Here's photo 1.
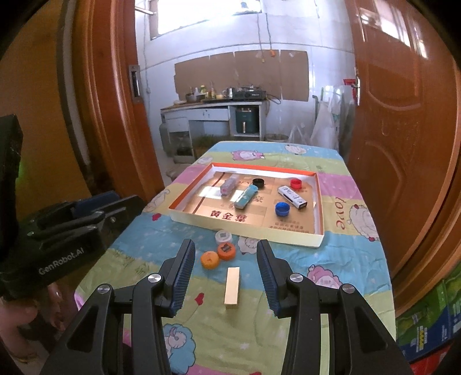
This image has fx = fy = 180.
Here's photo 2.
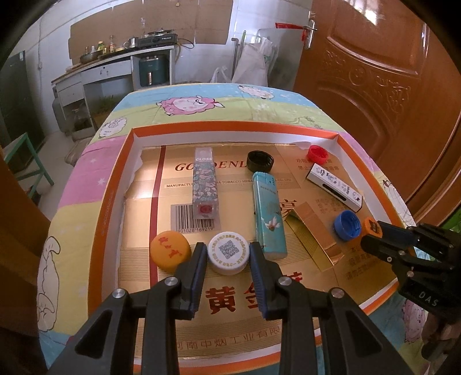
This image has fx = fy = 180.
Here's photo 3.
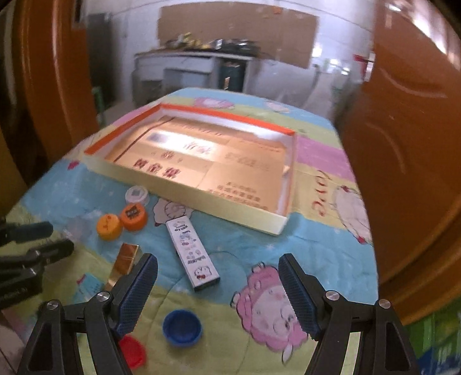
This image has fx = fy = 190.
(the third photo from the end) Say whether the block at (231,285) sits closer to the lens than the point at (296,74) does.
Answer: Yes
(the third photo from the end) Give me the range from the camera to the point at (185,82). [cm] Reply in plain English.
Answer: It's about 208.9 centimeters away.
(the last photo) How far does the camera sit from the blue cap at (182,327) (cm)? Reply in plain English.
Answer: I'd say 12.2 centimeters.
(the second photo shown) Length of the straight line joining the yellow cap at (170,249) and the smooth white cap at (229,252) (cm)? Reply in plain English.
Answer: ~4.0 centimeters
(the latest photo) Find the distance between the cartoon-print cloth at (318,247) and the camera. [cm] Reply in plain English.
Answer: 20.0 centimeters, roughly.
